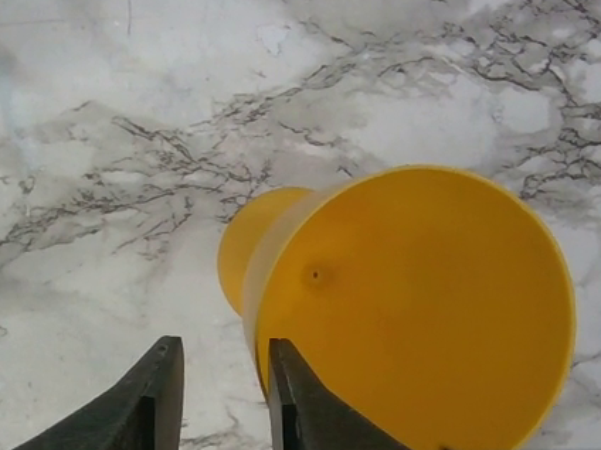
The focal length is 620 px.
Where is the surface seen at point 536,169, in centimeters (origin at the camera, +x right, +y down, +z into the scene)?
(12.5, -2.9, 34.2)

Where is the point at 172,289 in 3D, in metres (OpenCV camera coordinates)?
(-0.064, 0.032, 0.300)

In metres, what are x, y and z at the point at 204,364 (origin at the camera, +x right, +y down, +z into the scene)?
(-0.049, 0.071, 0.305)

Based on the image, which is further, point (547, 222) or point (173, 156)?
point (547, 222)

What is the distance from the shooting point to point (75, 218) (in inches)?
11.32

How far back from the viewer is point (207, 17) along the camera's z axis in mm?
299

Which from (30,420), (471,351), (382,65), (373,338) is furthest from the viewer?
(382,65)

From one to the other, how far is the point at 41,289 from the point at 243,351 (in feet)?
0.34

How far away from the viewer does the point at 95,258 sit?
0.29 m

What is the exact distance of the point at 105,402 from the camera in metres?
0.10

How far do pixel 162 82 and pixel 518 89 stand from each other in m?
0.18

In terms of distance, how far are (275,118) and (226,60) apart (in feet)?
0.12

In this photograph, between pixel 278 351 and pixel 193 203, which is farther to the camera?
pixel 193 203

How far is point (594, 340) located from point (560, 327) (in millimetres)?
225

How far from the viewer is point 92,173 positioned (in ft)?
0.95

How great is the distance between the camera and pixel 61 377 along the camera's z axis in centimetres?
28.9

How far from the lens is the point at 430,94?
0.33 metres

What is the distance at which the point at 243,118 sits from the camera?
0.999ft

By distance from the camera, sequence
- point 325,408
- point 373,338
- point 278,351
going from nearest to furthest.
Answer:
point 325,408 < point 278,351 < point 373,338

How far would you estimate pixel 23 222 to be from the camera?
28.2 centimetres

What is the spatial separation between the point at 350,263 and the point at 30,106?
0.17 metres

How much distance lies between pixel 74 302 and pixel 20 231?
4.2 centimetres

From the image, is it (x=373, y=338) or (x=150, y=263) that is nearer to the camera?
(x=373, y=338)
